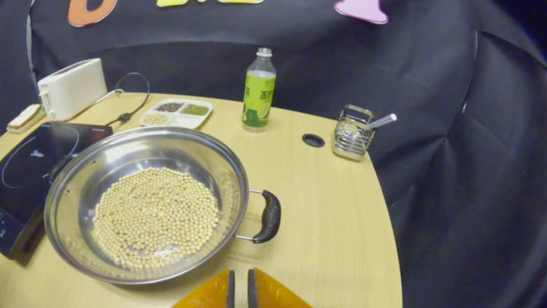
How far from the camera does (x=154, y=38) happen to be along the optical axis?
24.17 inches

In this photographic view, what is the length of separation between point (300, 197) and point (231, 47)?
1.897 ft

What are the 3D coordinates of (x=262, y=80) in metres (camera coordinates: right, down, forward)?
(-0.019, -0.172, 0.447)

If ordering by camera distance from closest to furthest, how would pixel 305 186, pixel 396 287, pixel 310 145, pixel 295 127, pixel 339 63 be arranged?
pixel 396 287
pixel 305 186
pixel 310 145
pixel 295 127
pixel 339 63

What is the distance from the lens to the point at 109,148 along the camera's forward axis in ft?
0.952

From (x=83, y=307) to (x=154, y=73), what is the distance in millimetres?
813

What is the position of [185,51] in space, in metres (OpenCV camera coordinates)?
(-0.276, -0.407, 0.655)

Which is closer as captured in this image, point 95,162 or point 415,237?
point 95,162

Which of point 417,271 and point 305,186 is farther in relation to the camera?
point 417,271

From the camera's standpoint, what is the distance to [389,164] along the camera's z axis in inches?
32.73

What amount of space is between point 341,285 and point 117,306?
11.29 inches

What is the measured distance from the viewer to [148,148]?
1.081ft

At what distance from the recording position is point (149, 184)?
306 millimetres

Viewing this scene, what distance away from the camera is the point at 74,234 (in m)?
0.182

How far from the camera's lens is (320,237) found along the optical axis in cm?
30.8

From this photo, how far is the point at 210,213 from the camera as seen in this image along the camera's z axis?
11.08 inches

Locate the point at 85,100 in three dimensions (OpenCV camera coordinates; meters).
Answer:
(-0.569, -0.221, 0.511)

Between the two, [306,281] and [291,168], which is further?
[291,168]

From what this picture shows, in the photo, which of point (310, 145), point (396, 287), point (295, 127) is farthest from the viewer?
point (295, 127)

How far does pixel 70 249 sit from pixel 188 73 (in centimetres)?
70.9

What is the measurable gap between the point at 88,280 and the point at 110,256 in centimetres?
5.7

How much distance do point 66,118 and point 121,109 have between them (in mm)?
179

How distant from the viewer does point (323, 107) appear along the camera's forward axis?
75.7cm
